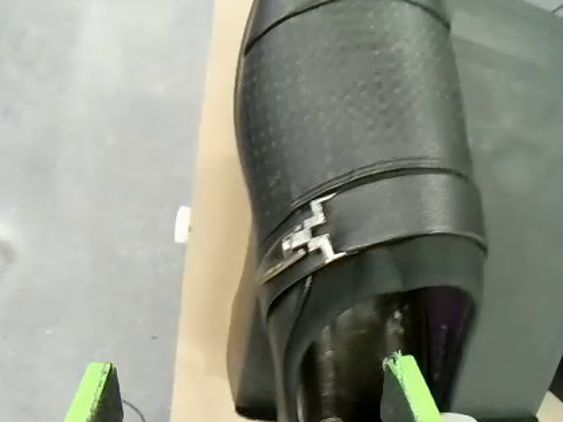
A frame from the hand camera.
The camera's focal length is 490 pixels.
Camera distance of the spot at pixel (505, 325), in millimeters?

Roughly 266 mm

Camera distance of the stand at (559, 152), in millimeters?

Roughly 247 mm

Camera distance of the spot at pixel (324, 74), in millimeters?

Roughly 178 mm

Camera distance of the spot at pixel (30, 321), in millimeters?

Roughly 1091 mm

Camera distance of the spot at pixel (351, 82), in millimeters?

Roughly 175 mm

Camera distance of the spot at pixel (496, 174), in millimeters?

Roughly 244 mm

